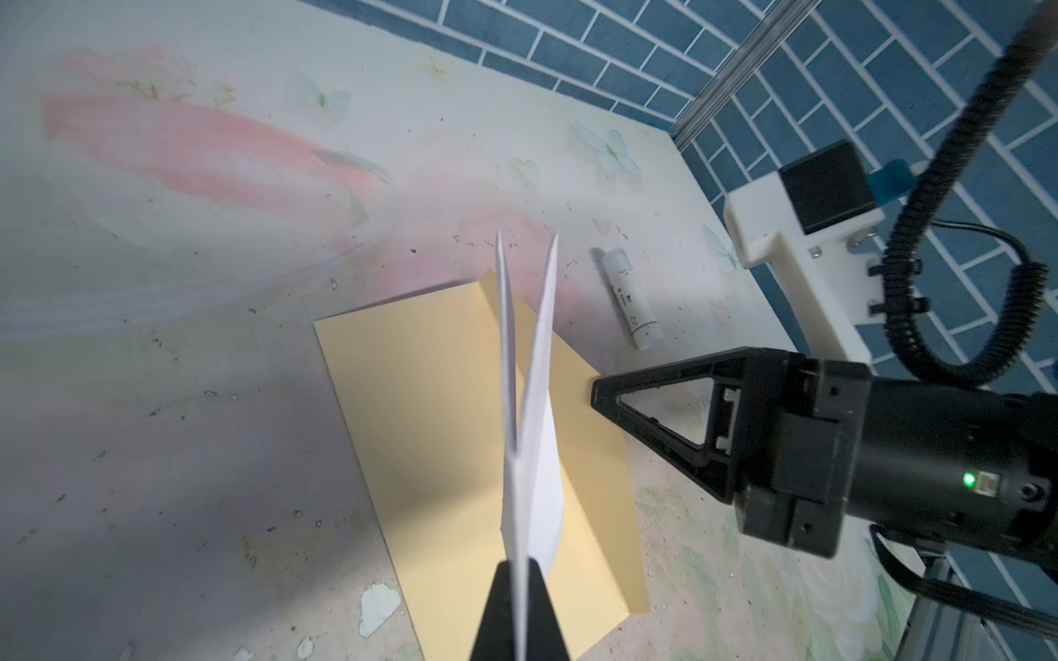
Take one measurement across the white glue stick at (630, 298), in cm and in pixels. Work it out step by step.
Actual span ≈ 9.8 cm
Edges: (609, 252), (651, 343)
Span in pixels = √((651 − 609)² + (343 − 252)²) = 100 px
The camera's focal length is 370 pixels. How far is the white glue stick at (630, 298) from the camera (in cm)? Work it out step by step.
Depth = focal length × actual span ÷ span in pixels = 370 × 9.8 ÷ 100 = 36.3 cm
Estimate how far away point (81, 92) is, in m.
0.21
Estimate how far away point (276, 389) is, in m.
0.20
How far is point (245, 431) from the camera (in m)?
0.18
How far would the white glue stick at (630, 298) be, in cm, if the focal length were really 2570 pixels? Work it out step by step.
Depth = focal length × actual span ÷ span in pixels = 2570 × 9.8 ÷ 100 = 251.9 cm
